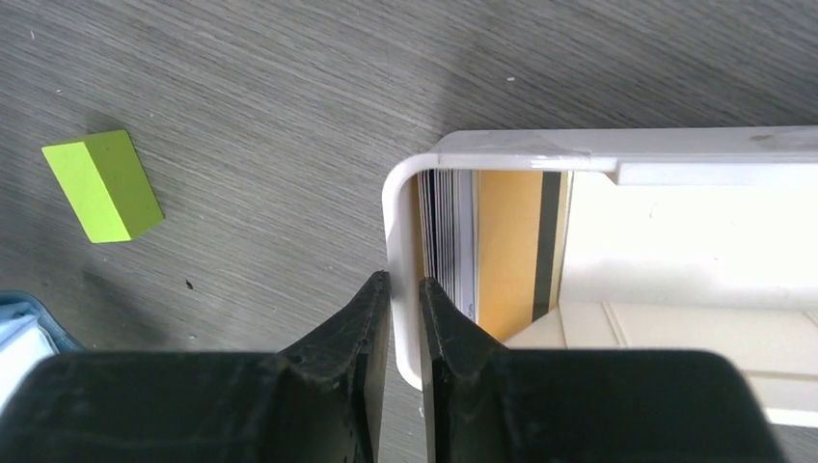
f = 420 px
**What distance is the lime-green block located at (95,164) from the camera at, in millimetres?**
189 mm

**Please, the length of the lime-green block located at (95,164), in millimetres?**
51 mm

